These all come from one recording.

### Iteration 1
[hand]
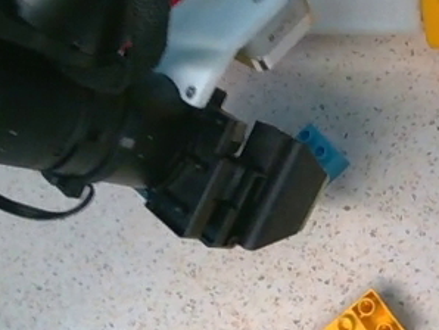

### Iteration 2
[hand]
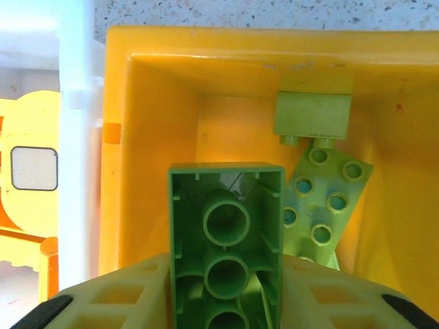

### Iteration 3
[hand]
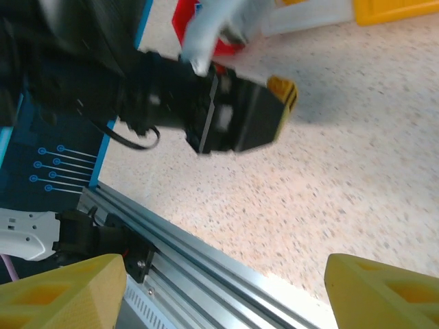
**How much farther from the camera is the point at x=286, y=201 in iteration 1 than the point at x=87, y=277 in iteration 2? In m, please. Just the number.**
0.188

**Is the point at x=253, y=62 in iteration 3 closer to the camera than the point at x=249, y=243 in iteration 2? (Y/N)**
N

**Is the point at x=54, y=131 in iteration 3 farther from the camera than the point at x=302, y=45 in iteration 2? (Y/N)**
Y

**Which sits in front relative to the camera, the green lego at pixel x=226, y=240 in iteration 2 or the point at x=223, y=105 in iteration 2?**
green lego at pixel x=226, y=240 in iteration 2

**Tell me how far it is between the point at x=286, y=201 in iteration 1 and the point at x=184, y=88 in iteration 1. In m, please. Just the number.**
0.074

